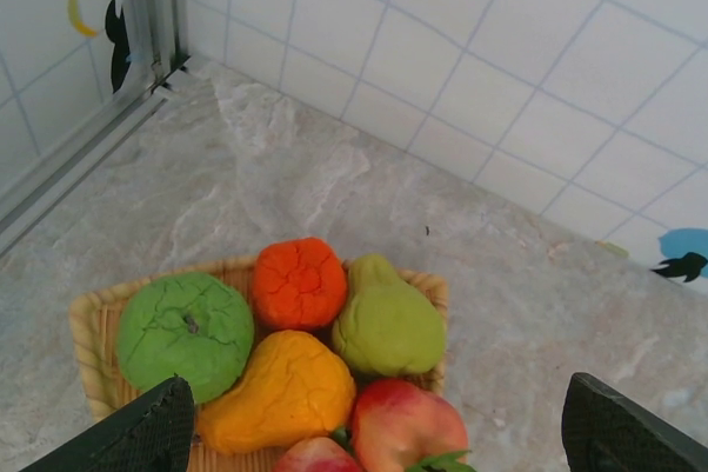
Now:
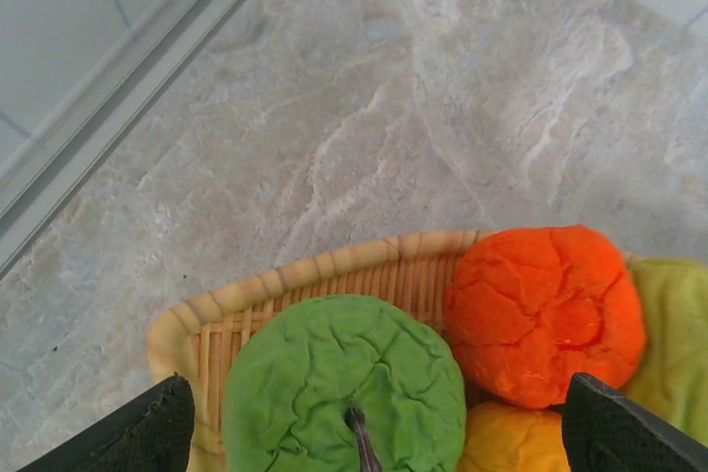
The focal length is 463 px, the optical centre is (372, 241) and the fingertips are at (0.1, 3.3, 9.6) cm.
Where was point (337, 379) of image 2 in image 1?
[178, 299]
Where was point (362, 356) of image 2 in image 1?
[192, 291]
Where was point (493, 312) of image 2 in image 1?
[265, 278]
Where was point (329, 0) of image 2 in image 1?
[183, 137]
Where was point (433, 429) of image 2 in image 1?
[228, 323]
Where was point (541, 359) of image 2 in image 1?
[290, 298]
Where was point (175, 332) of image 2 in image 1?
[86, 306]
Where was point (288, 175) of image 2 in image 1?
[157, 236]
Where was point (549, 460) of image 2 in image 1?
[292, 339]
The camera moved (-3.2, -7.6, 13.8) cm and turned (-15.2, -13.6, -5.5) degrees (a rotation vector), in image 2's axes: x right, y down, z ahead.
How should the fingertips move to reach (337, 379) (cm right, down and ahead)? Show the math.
Match in image 1: (178, 299)
Lens distortion: small
Corrected for the turn = (178, 299) rotated by (15.2, 13.6, 5.5) degrees = (299, 163)
Disparity in y = 163 - 379 = -216 px
Pixels from centre = 163 - 241 = -78 px
Depth = (focal length · move down - pixels from centre · move ahead) / disparity = (463 · (-7.6) - (-78) · 13.8) / (-216) = (-3518.8 - (-1076.4)) / (-216) = -2442.4 / (-216) = 11.3 cm
Right of the camera = (x - centre x) · depth / focal length = (337 - 372) · 11.3 / 463 = -0.9 cm
Down from the camera = (y - centre y) · depth / focal length = (379 - 241) · 11.3 / 463 = 3.4 cm
From the fingertips = (right, down, depth) - fingertips = (-0.9, 3.4, 11.3) - (0.1, 3.3, 9.6) = (-1.0, 0.1, 1.7) cm
Between the fingers? maybe
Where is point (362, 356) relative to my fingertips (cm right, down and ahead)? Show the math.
Match in image 1: (192, 291)
Lens distortion: small
Corrected for the turn = (192, 291) rotated by (15.2, 13.6, 5.5) degrees = (311, 156)
Disparity in y = 156 - 356 = -200 px
Pixels from centre = 156 - 241 = -85 px
Depth = (focal length · move down - pixels from centre · move ahead) / disparity = (463 · (-7.6) - (-85) · 13.8) / (-200) = (-3518.8 - (-1173)) / (-200) = -2345.8 / (-200) = 11.7 cm
Right of the camera = (x - centre x) · depth / focal length = (362 - 372) · 11.7 / 463 = -0.3 cm
Down from the camera = (y - centre y) · depth / focal length = (356 - 241) · 11.7 / 463 = 2.9 cm
From the fingertips = (right, down, depth) - fingertips = (-0.3, 2.9, 11.7) - (0.1, 3.3, 9.6) = (-0.4, -0.4, 2.1) cm
Between the fingers? no
